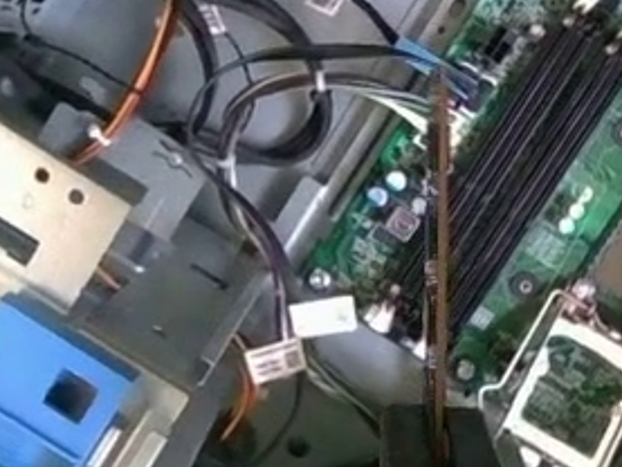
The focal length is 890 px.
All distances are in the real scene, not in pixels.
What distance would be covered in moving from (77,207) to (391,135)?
16.5cm

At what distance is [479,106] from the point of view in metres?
0.341

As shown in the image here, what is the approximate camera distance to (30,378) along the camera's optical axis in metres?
0.223

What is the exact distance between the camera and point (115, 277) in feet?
0.884

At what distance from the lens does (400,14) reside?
1.175 ft

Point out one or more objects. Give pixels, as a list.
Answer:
- ram [441,266]

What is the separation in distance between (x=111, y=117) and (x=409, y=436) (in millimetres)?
201

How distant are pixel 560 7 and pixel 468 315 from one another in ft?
0.423

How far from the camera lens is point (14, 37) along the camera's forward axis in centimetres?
34.1

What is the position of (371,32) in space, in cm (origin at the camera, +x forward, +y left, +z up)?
(35.6, -2.5, 8.2)

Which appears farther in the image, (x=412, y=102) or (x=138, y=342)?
(x=412, y=102)

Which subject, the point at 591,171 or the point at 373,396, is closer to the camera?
the point at 591,171

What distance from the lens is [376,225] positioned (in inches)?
14.30

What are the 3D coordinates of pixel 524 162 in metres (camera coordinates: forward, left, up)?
(0.352, -0.086, 0.029)

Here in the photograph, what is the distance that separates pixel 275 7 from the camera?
32.2 cm

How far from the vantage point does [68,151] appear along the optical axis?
32.4cm

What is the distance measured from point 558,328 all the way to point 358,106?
122mm

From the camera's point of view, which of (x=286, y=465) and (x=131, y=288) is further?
(x=286, y=465)
